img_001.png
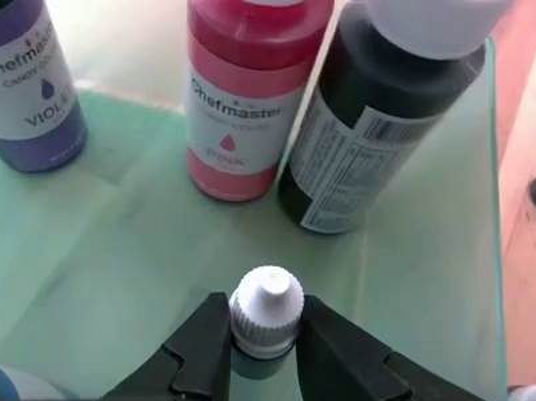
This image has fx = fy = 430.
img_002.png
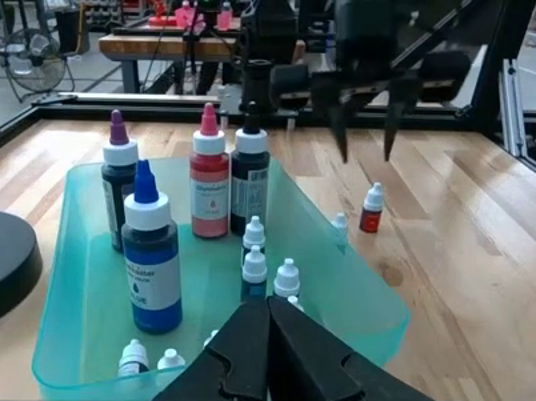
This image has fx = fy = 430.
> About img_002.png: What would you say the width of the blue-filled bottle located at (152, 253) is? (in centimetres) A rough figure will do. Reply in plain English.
3 centimeters or so.
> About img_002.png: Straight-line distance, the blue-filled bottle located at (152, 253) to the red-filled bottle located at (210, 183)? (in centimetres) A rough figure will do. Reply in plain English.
Around 13 centimeters.
